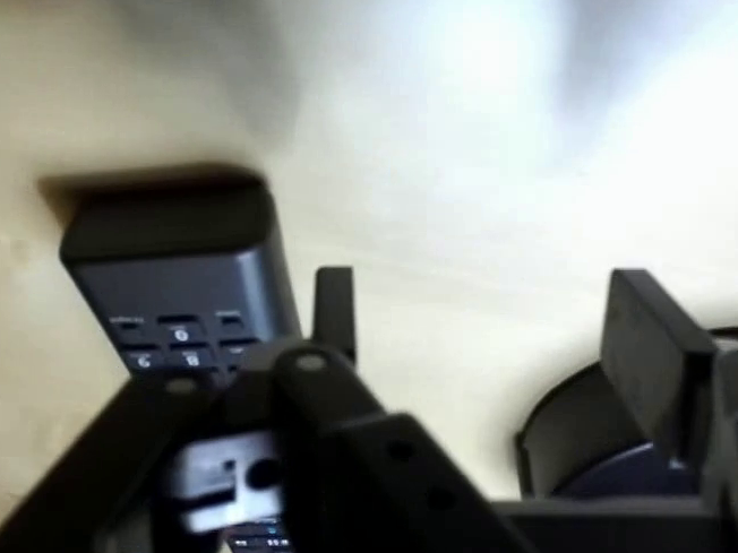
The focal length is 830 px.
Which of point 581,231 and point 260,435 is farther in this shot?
point 581,231

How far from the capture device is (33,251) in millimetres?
222

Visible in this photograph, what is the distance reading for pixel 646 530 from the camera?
0.314ft

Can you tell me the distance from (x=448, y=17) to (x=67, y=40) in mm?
80

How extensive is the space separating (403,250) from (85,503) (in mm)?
132

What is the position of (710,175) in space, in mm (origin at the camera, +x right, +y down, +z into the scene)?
(77, -23, 192)

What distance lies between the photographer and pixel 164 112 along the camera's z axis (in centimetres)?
18.5

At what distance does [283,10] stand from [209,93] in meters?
0.03

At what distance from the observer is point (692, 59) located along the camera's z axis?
0.554 feet

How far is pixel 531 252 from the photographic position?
213 millimetres

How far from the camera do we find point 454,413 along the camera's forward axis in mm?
269

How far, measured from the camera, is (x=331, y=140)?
0.19 metres

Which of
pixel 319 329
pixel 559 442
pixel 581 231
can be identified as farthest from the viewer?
pixel 559 442

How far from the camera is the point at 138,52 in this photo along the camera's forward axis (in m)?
0.17

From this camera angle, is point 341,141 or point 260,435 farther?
point 341,141

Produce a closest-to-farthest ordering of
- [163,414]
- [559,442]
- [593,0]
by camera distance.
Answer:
1. [163,414]
2. [593,0]
3. [559,442]

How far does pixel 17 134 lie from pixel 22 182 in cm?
1.6

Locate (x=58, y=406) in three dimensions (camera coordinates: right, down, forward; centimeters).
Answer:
(-10.5, 4.4, 27.7)

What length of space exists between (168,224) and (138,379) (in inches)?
3.12

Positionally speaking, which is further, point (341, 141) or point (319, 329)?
point (341, 141)

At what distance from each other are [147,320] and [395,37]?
0.297 ft

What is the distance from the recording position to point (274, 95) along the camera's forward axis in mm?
180

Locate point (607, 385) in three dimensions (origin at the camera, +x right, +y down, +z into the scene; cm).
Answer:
(6.7, 3.0, 24.1)
